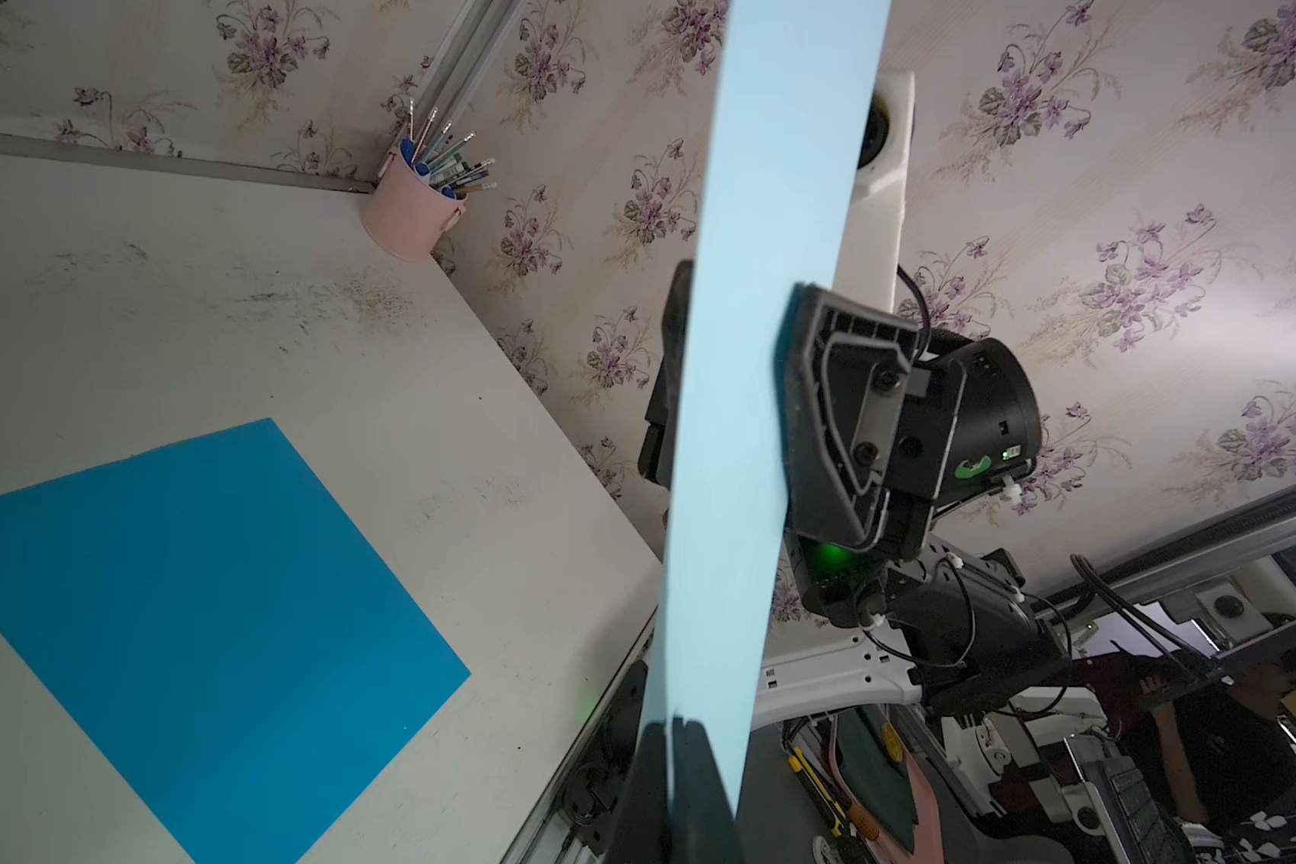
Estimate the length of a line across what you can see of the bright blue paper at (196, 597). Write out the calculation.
Real size: about 29.8 cm
Opposite edges: (87, 470), (361, 791)
Apparent size = sqrt((361 - 87)^2 + (791 - 470)^2) = 422 px
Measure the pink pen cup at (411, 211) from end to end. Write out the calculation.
Real size: about 11.1 cm
Opposite edges: (385, 251), (428, 185)
Apparent size = sqrt((428 - 385)^2 + (251 - 185)^2) = 79 px
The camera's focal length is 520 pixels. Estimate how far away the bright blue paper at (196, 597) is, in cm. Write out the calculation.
Depth = focal length * real size / apparent size = 520 * 29.8 / 422 = 36.7 cm
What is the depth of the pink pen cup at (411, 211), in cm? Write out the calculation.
Depth = focal length * real size / apparent size = 520 * 11.1 / 79 = 73.1 cm
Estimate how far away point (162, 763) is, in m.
0.330
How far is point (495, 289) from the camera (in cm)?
83.6
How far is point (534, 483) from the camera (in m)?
0.703
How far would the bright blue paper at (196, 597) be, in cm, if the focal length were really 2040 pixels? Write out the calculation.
Depth = focal length * real size / apparent size = 2040 * 29.8 / 422 = 144.1 cm
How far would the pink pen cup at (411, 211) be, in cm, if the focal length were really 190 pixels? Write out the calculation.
Depth = focal length * real size / apparent size = 190 * 11.1 / 79 = 26.7 cm
